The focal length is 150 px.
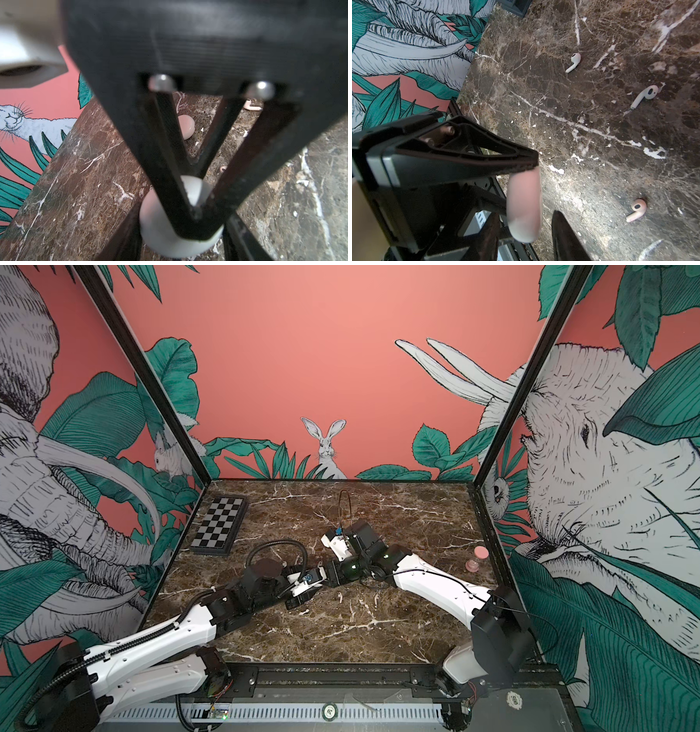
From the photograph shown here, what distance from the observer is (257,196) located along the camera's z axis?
0.20 m

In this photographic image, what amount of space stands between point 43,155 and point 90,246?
36.1 centimetres

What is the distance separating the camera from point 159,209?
0.08 m

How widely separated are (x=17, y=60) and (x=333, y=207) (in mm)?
291

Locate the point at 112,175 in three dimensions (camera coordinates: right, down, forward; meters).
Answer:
(-0.138, 0.094, 0.343)

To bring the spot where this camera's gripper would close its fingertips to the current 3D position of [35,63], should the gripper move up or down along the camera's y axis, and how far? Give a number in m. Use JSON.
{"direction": "up", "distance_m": 0.074}

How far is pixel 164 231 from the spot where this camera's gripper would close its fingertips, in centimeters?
2.2

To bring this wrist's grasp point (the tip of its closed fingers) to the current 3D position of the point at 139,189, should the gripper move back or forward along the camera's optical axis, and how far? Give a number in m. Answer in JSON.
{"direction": "forward", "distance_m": 0.200}

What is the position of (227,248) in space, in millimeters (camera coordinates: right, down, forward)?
(32, 65, 87)

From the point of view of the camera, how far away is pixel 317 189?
0.18m

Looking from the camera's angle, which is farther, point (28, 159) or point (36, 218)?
point (28, 159)

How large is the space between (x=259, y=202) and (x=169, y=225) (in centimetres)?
18.0

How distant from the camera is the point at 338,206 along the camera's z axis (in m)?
0.16

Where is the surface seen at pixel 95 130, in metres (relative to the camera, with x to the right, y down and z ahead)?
(-0.226, 0.001, 0.443)

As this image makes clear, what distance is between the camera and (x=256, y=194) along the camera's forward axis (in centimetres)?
20.4

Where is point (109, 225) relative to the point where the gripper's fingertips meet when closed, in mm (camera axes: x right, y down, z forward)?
(-127, 121, 198)

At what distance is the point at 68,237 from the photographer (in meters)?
0.33

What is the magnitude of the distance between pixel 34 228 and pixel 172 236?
1.620ft

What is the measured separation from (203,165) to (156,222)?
41 millimetres

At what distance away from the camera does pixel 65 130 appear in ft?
1.76

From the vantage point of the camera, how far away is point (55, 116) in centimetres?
50.7

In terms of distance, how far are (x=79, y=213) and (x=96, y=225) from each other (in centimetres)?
6.2

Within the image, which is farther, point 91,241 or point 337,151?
point 91,241

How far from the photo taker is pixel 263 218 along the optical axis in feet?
0.62

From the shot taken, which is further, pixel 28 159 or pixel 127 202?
pixel 28 159

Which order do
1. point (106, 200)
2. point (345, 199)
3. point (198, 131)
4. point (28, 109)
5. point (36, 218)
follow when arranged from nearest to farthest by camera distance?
point (345, 199)
point (198, 131)
point (106, 200)
point (36, 218)
point (28, 109)

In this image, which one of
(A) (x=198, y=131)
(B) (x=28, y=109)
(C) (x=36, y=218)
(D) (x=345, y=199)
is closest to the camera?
(D) (x=345, y=199)
